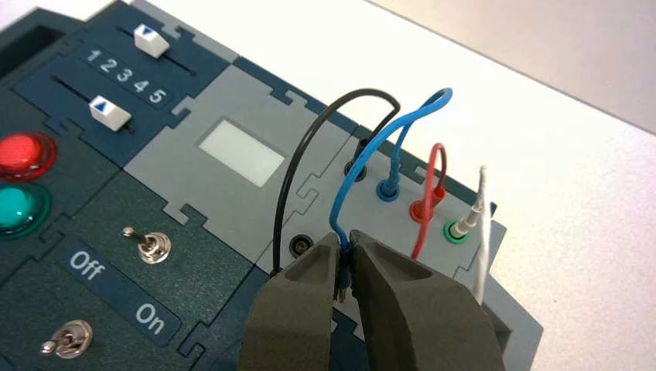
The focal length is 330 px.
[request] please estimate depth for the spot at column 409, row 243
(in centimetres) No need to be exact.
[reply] Approximately 19 centimetres.
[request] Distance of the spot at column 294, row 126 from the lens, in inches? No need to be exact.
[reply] Approximately 8 inches.
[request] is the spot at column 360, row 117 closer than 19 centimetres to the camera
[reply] No.
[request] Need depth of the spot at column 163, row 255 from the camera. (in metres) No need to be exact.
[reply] Approximately 0.17 metres.
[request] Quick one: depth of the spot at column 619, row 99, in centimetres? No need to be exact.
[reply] Approximately 32 centimetres.
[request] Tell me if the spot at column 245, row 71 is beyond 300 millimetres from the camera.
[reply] No.
